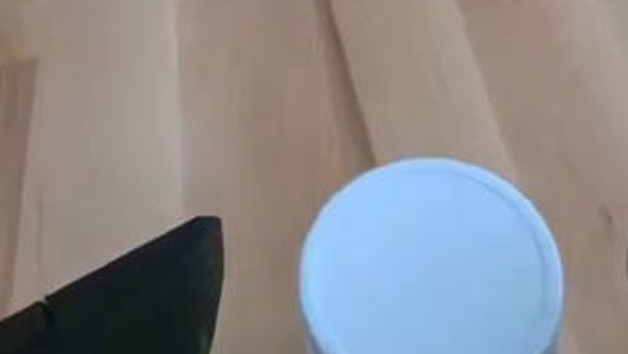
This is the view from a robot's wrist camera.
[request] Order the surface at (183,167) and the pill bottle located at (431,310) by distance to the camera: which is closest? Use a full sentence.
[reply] In the depth comparison of the surface at (183,167) and the pill bottle located at (431,310), the closer one is the pill bottle located at (431,310).
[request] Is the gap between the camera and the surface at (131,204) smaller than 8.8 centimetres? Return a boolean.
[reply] false
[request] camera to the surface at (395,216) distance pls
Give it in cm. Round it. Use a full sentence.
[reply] From the lens, the surface at (395,216) is about 9 centimetres away.
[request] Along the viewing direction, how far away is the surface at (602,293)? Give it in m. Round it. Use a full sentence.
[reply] The surface at (602,293) sits 0.15 metres from the camera.
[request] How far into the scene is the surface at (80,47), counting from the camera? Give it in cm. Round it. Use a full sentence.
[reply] Measured from the camera, the surface at (80,47) is 21 centimetres away.
